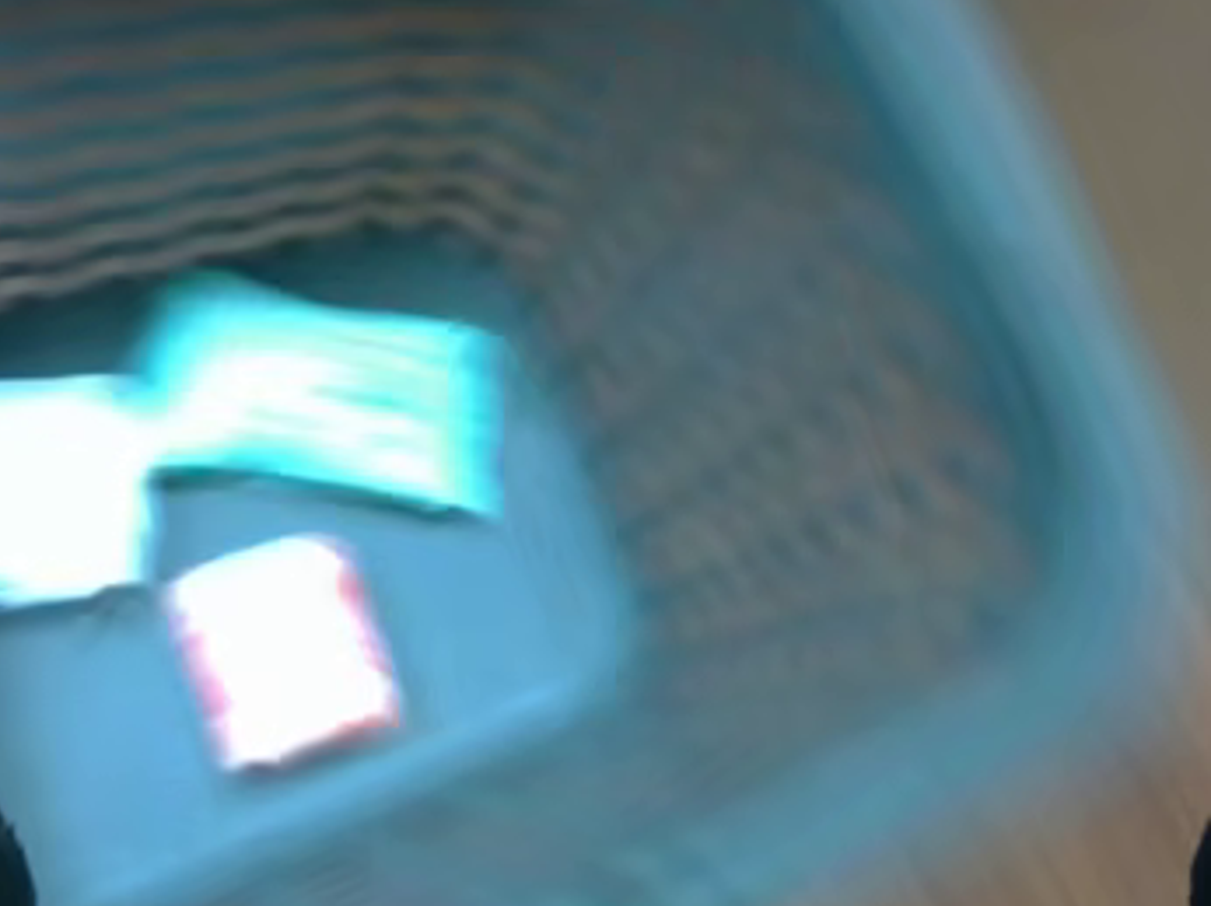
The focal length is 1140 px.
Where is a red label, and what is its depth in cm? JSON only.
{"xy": [285, 645], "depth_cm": 42.0}
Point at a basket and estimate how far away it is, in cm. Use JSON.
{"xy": [897, 498], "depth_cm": 34.4}
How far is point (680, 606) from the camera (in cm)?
45.9
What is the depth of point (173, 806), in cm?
40.2
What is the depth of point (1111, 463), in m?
0.281
